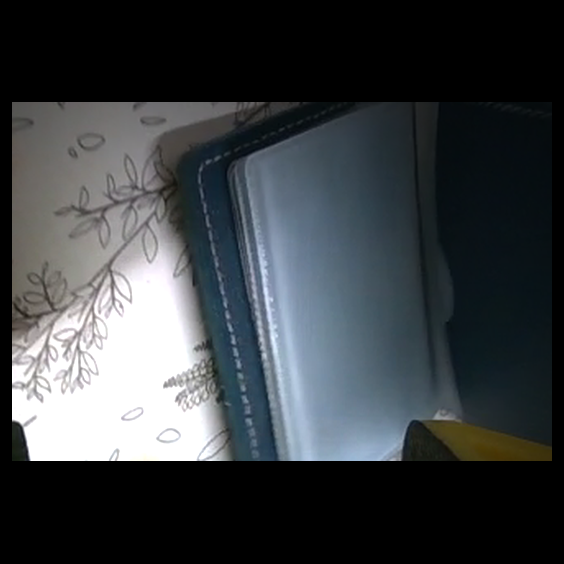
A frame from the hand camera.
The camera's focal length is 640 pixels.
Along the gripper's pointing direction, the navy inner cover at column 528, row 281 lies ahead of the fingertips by 0.06 metres.
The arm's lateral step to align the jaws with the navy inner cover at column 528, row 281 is 0.08 metres right.
